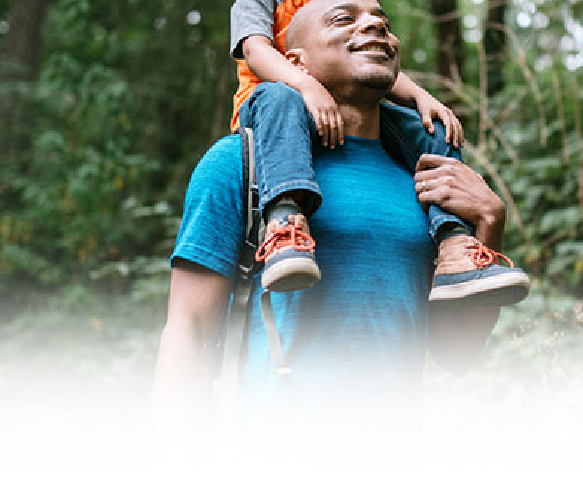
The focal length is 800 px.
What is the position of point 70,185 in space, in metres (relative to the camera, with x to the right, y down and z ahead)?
(-2.00, -0.55, 7.48)

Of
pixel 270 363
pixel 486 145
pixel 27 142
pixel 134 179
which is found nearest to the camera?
pixel 270 363

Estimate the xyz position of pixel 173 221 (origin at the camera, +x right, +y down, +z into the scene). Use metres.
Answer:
(-0.94, -0.20, 6.55)

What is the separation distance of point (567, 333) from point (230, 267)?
10.8ft

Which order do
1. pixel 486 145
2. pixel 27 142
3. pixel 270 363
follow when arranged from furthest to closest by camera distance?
pixel 27 142 → pixel 486 145 → pixel 270 363

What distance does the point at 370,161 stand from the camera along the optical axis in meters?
2.07

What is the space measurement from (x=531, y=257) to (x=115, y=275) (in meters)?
4.09

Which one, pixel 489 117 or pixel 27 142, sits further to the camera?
pixel 27 142

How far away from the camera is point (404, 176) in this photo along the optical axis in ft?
6.93

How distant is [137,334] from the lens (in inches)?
273

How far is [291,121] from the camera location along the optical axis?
6.42ft

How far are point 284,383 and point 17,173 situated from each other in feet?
26.8

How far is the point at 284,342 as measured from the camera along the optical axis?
1.82m

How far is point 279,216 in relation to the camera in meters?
1.82

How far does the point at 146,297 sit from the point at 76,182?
4.13 feet

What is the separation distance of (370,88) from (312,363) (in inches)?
28.1

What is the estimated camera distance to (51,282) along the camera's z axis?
8.45 metres

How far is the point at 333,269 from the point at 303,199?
179 mm

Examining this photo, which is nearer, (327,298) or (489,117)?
(327,298)

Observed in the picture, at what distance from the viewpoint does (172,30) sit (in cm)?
816

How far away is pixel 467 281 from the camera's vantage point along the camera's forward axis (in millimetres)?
1855

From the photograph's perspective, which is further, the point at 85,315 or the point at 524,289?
the point at 85,315

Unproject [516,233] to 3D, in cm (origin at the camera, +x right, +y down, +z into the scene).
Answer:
(179, -10, 622)
